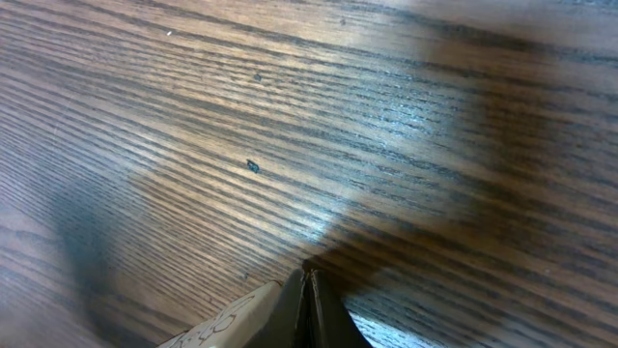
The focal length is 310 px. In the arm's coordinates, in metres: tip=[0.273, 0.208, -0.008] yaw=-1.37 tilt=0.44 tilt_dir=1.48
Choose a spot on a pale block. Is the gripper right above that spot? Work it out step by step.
Pale block: pixel (227, 327)
Spot straight below the gripper: (310, 280)
Error right in the image ≈ -0.018 m
Error up in the image ≈ -0.008 m
Image right, in the arm's axes = (cos(yaw), sin(yaw)) = (cos(-1.37), sin(-1.37)) = (0.199, -0.980)
Image up, in the arm's axes = (-sin(yaw), cos(yaw)) = (0.980, 0.199)
Move = error right * image right + error up * image up = -0.018 * (0.199, -0.980) + (-0.008) * (0.980, 0.199) = (-0.011, 0.016) m
Target = tip + move = (0.273, 0.208) + (-0.011, 0.016) = (0.262, 0.224) m
Length of the move = sqrt((-0.011)^2 + 0.016^2) = 0.019 m
Lined up (within 0.02 m)? 0.019 < 0.02, so yes
